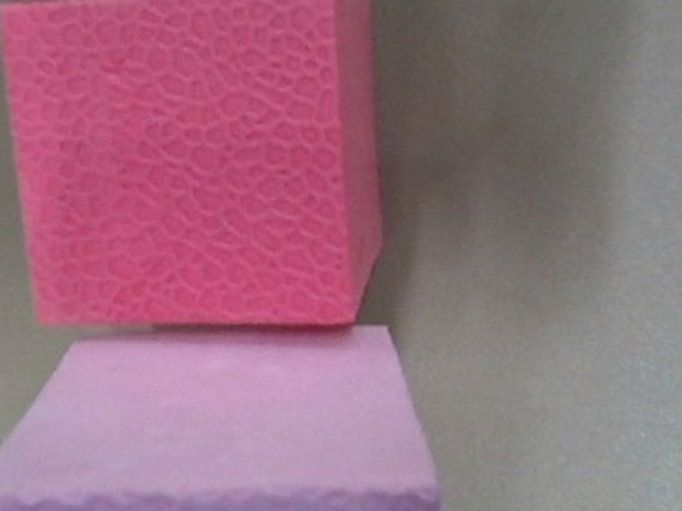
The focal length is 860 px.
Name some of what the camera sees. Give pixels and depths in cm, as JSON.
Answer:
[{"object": "red cube", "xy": [192, 154], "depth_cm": 14.7}]

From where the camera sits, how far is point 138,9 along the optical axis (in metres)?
0.14

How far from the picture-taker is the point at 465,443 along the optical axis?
8.41 inches

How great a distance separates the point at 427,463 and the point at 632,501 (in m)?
0.11

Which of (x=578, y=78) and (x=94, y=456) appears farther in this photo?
(x=578, y=78)

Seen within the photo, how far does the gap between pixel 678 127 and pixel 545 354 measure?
0.06 metres

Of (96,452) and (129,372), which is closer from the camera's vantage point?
(96,452)

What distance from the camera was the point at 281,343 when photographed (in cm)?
15.5

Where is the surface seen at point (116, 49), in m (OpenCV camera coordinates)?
(-0.039, -0.036, 0.145)

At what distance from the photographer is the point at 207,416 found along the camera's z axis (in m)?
0.13

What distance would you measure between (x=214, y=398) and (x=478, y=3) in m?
0.11

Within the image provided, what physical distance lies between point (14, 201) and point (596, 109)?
0.15 m

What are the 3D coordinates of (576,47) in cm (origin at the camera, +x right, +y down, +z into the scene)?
(5.1, -4.5, 18.7)

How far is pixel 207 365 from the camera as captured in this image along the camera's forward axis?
145 mm

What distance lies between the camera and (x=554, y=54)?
18.9 cm

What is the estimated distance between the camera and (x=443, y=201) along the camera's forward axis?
0.20m

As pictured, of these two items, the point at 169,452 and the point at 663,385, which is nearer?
the point at 169,452

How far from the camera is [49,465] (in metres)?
0.11
